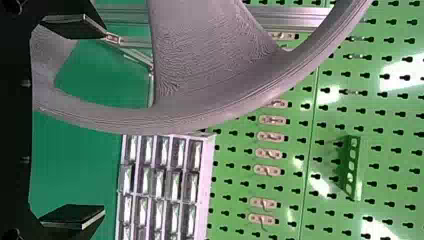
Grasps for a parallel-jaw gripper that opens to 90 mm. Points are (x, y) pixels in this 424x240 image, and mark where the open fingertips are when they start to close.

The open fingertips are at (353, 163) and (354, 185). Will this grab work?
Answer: No

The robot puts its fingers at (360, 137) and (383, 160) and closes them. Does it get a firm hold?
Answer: No

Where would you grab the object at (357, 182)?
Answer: [[343, 154], [366, 176]]

